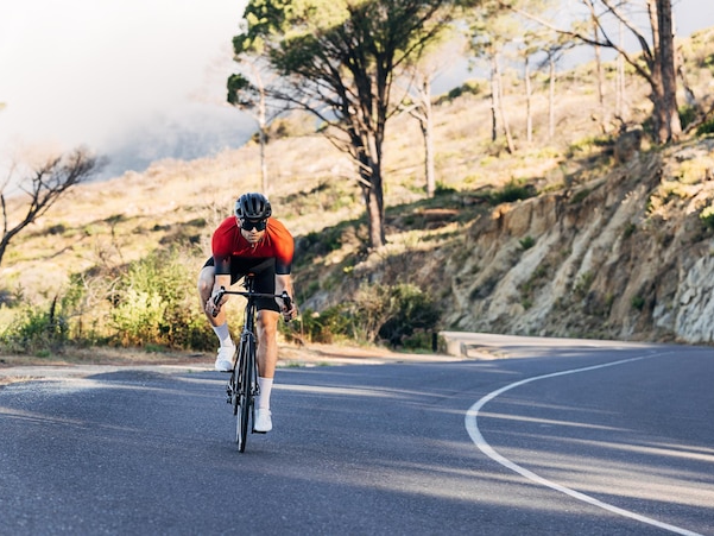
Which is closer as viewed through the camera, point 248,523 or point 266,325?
point 248,523

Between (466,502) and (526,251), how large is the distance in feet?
114

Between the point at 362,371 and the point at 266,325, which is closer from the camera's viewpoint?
the point at 266,325

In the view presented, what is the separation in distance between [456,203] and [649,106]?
1852cm

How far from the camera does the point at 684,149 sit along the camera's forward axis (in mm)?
33212

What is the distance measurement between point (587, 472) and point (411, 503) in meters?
2.08

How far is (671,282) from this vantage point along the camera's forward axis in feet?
97.8

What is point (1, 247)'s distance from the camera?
101 ft

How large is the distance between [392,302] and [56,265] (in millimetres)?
35368

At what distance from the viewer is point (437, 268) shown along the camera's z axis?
4462cm

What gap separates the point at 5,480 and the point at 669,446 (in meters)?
5.84

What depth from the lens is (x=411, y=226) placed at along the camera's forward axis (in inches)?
1960

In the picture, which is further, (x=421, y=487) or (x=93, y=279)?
(x=93, y=279)

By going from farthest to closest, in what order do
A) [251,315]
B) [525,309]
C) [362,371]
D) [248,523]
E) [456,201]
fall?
[456,201]
[525,309]
[362,371]
[251,315]
[248,523]

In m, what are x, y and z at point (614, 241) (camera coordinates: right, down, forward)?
(8.69, -0.88, 34.15)

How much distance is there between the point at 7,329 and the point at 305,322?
28.4 feet

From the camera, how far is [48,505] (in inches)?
205

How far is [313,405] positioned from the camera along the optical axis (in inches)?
424

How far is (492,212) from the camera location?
4328cm

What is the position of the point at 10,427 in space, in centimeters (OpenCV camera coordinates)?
(-263, 121, 768)

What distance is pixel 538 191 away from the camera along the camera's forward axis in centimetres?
4606

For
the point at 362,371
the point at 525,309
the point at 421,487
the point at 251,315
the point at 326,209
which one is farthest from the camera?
the point at 326,209

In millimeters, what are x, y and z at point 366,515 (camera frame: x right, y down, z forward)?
(52, 1349, 5531)
